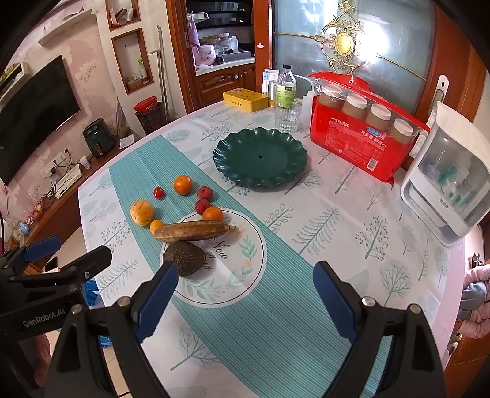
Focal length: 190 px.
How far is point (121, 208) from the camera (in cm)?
40.7
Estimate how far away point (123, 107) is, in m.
1.25
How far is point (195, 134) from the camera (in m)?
0.57
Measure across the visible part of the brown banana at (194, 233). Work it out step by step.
Real size ≈ 3.3 cm
Endpoints: (193, 221), (195, 240)
Apparent size = √((195 − 193)² + (240 − 221)²) = 19 px
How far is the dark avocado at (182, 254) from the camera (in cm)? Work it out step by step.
Real size ≈ 6.1 cm
Endpoints: (171, 243), (198, 270)
Apparent size = √((198 − 171)² + (270 − 243)²) = 38 px
Distance = focal length × real size ÷ apparent size = 190 × 6.1 ÷ 38 = 30.5 cm
